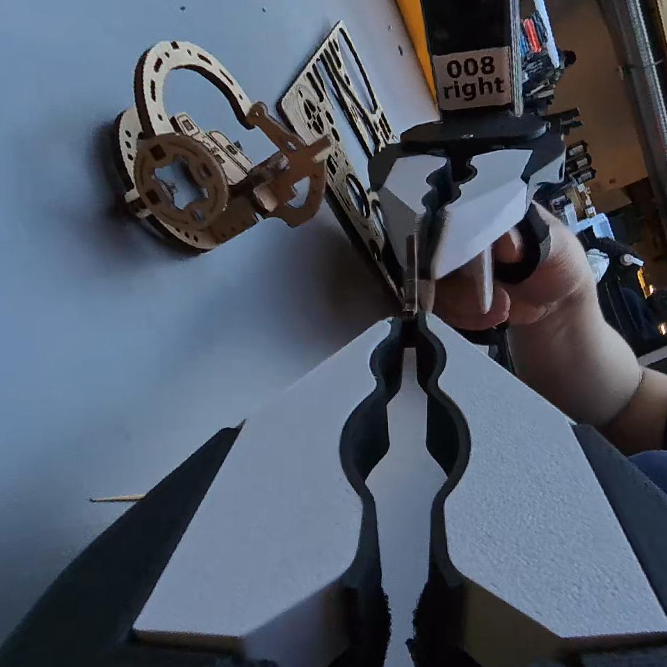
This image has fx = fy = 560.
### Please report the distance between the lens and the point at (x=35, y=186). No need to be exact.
13cm

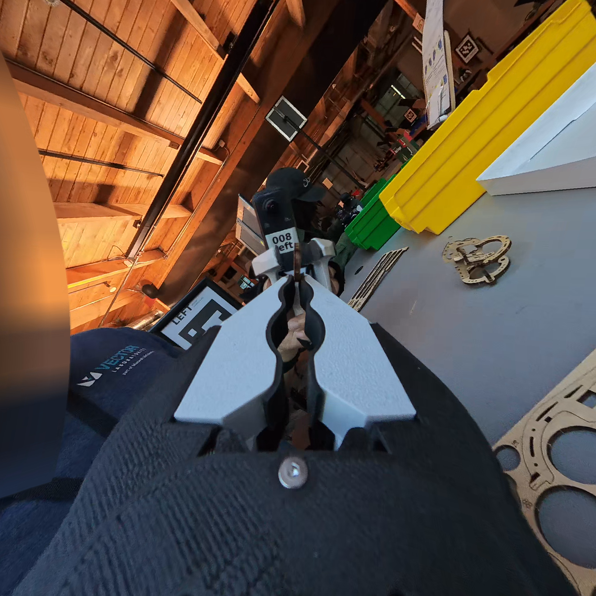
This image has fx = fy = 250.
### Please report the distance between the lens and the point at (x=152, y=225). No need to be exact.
410cm

